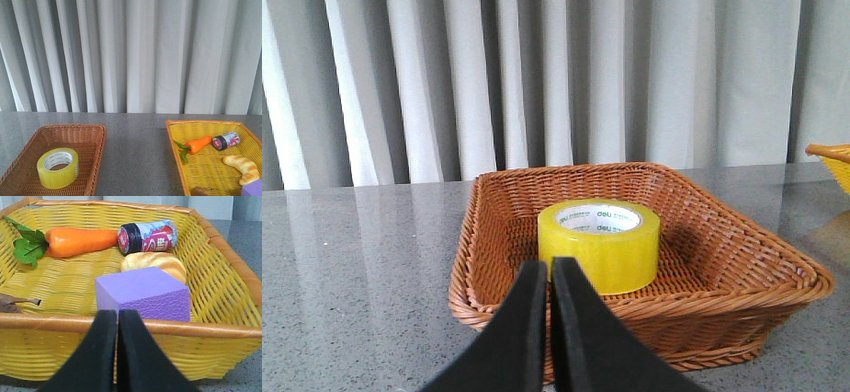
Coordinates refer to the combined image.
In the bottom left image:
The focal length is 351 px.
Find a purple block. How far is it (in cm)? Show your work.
Location: (142, 293)
Endpoints: (96, 290), (189, 295)
Size in the image = sqrt((189 - 96)^2 + (295 - 290)^2) = 93 px
Real size: about 7.5 cm
Distance = focal length * real size / size in the image = 351 * 7.5 / 93 = 28.3 cm
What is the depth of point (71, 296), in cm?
38.7
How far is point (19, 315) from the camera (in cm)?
21.3
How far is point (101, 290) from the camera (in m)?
0.28
